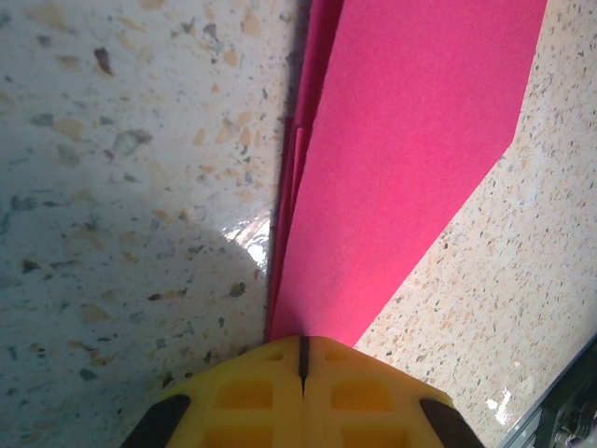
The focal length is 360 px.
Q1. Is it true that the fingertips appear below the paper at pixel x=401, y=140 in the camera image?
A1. Yes.

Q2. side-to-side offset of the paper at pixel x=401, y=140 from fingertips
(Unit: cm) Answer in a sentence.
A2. With respect to the gripper tips, the lateral displacement of the paper at pixel x=401, y=140 is 2.4cm right.

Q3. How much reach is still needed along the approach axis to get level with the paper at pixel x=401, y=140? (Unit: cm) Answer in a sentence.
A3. Looking down the gripper's axis, the fingertips are behind the paper at pixel x=401, y=140 by 2.5cm.

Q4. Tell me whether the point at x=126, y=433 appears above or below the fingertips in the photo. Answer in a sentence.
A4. In the photo, the point at x=126, y=433 is below the fingertips.

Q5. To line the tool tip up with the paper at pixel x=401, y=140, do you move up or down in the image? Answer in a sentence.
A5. In the camera picture, the vertical way to aim at the paper at pixel x=401, y=140 is up.

